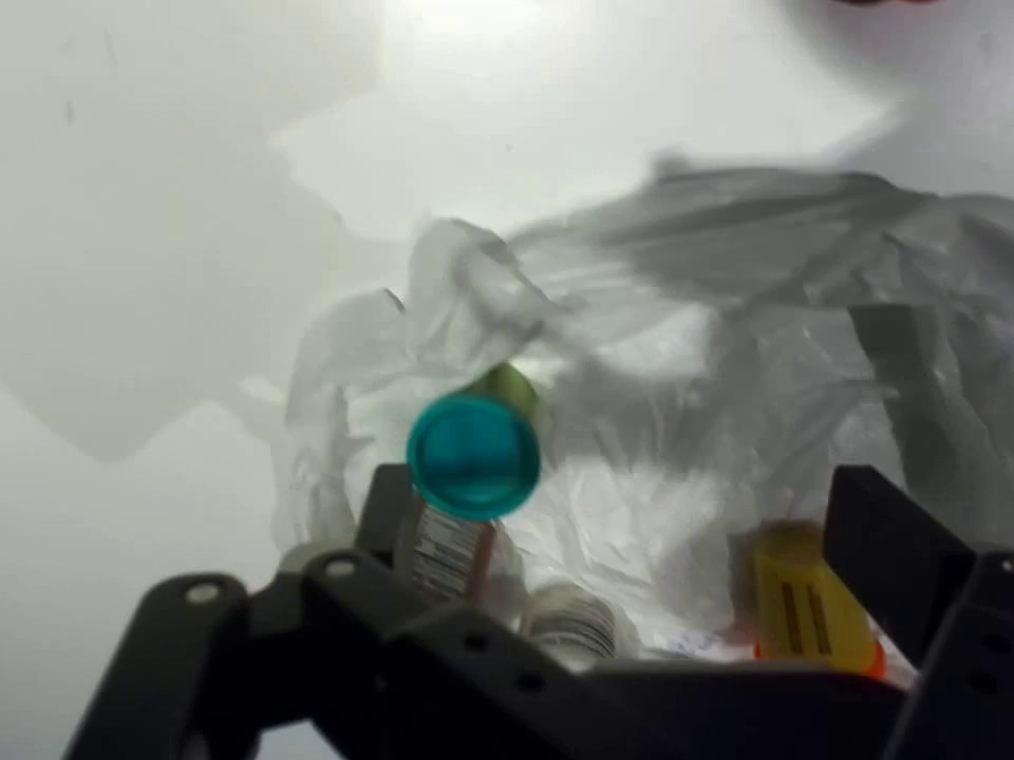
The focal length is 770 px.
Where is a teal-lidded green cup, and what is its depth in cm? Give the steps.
Location: (475, 439)
Edge pixels: (450, 395), (515, 508)
Size in the image = √((515 - 450)² + (508 - 395)²) = 130 px
Actual size ≈ 5.1 cm
Distance = focal length · actual size / size in the image = 770 · 5.1 / 130 = 30.2 cm
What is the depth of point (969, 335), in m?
0.253
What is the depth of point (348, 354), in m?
0.293
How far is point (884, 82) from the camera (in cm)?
26.9
